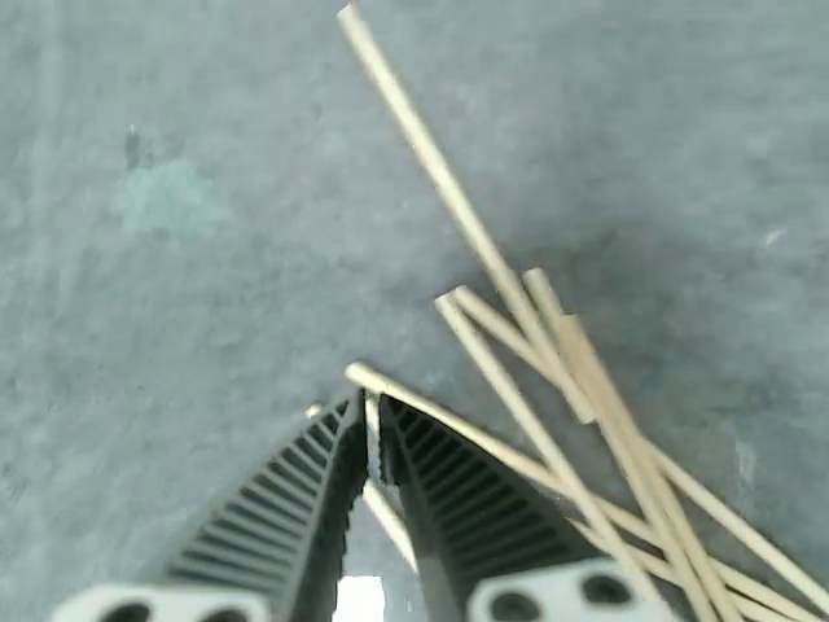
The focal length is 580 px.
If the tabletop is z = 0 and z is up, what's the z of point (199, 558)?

146 mm

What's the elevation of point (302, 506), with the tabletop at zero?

136 mm

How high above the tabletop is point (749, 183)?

0 mm

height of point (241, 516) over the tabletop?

138 mm

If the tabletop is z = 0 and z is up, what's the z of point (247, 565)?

147 mm

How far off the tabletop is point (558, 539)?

140 mm

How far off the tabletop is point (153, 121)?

0 mm

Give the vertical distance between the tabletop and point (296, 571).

149 mm

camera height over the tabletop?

230 mm

